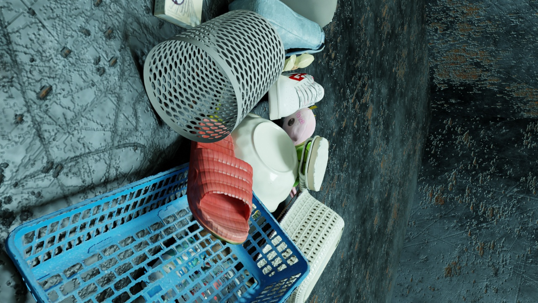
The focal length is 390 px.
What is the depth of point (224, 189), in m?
0.571
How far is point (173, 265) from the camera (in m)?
0.593
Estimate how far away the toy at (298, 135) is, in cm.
93.2
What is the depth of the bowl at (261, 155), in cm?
74.6
